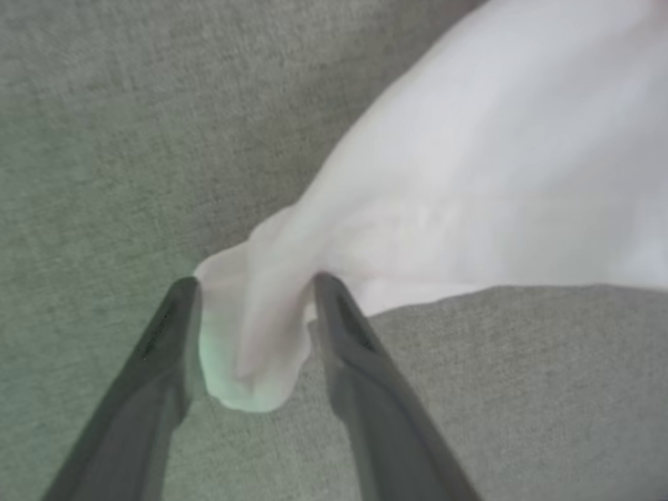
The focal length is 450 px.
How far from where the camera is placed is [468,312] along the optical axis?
0.156 metres

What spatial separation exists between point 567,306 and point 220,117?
0.431 feet

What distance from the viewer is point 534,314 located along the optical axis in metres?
0.163

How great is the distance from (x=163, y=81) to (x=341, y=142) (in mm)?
49

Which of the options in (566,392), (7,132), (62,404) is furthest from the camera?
(566,392)

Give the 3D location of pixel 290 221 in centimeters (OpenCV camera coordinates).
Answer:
(-1.2, -0.7, 11.8)

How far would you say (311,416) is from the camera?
14.3 centimetres

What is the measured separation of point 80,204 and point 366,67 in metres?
0.085

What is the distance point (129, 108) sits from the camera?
106 mm

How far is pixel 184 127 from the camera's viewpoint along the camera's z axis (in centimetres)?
11.1

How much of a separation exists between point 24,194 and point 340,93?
0.288 ft

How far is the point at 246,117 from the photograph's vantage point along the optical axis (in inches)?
4.49

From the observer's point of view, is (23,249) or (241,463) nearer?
(23,249)

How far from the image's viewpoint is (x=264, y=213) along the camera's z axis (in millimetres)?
121

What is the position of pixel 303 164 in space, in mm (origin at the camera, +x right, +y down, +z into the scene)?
(-9, -23, 121)

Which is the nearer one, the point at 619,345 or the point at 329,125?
the point at 329,125

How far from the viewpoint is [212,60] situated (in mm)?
109

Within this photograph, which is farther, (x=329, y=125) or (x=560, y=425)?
(x=560, y=425)

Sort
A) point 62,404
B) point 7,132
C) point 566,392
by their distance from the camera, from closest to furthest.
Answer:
point 7,132
point 62,404
point 566,392

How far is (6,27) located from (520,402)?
19.4cm

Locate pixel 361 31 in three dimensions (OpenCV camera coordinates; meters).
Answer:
(0.007, -0.058, 0.117)

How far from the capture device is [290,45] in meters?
0.113

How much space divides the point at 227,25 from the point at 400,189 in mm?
65
